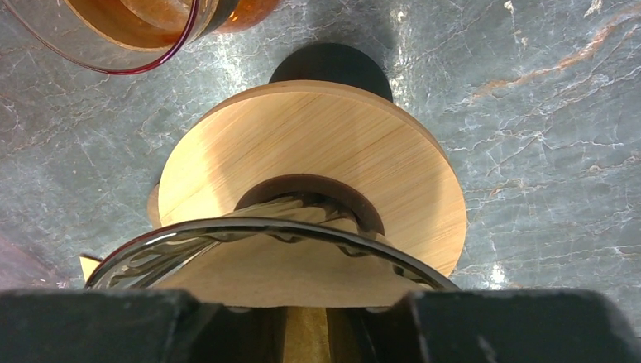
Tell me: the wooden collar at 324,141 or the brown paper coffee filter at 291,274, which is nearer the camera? The brown paper coffee filter
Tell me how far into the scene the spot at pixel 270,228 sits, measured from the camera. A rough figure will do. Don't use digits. Ten centimetres
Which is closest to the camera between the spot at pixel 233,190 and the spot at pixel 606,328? The spot at pixel 606,328
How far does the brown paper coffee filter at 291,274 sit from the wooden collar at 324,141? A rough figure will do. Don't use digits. Five centimetres
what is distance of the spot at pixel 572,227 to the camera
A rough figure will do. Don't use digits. Thirty centimetres
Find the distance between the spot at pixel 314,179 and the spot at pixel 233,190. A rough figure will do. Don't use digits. Three centimetres
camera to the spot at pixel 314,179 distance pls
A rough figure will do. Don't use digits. Twelve centimetres
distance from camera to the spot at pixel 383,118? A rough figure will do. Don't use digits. Eleven centimetres
